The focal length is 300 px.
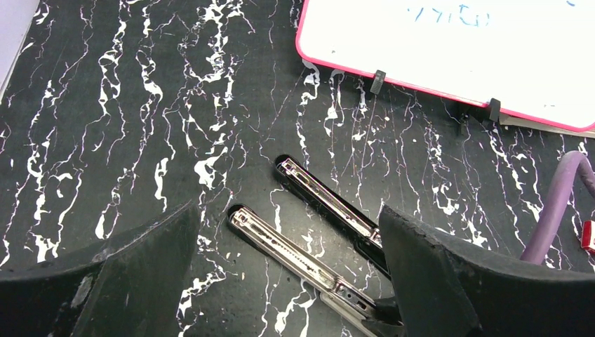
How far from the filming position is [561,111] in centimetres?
39.6

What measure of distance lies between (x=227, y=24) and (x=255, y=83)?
0.376 ft

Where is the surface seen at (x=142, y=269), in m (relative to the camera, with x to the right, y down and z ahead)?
(-0.046, 0.030, 0.094)

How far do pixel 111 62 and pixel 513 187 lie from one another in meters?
0.582

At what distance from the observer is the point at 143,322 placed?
0.094 m

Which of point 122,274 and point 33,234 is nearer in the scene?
point 122,274

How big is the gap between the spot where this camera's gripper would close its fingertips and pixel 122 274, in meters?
0.081

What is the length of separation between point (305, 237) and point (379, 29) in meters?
0.281

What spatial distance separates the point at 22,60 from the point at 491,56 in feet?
2.010

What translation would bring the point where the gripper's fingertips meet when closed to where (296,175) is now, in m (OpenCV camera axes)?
(0.008, -0.012, 0.208)

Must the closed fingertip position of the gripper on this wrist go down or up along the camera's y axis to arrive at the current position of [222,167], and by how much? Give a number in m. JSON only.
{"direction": "up", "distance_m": 0.023}

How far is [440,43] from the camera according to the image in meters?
0.387

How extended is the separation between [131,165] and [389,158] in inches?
12.98

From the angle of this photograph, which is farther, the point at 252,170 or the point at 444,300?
the point at 252,170

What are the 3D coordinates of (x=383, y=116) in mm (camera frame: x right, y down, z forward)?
(130, -78, 432)

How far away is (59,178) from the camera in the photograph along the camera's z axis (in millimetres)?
350

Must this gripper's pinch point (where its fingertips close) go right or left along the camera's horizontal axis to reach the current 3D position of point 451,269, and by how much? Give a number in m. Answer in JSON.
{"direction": "right", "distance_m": 0.045}

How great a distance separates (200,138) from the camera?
387mm

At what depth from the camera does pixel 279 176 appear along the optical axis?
0.383 metres

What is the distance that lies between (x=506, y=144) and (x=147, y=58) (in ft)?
1.737

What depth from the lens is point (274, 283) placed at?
0.339 m

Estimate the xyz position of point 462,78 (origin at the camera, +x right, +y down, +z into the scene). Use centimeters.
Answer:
(22.4, -12.1, 39.5)

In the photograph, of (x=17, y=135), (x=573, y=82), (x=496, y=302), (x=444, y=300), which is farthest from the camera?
(x=573, y=82)

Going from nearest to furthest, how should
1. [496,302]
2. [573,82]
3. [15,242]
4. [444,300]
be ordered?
[496,302] → [444,300] → [15,242] → [573,82]

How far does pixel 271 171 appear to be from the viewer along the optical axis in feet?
1.259

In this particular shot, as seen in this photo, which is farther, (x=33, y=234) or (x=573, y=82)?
(x=573, y=82)

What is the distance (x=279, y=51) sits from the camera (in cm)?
45.0
